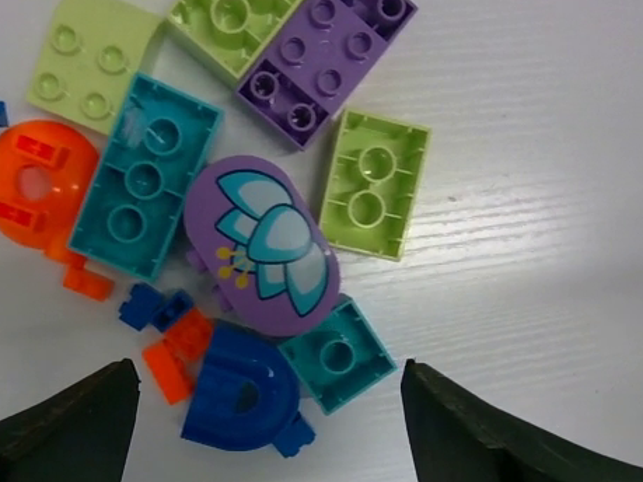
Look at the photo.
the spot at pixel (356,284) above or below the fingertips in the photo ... above
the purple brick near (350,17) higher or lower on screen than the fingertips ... higher
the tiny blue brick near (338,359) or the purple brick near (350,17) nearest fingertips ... the tiny blue brick
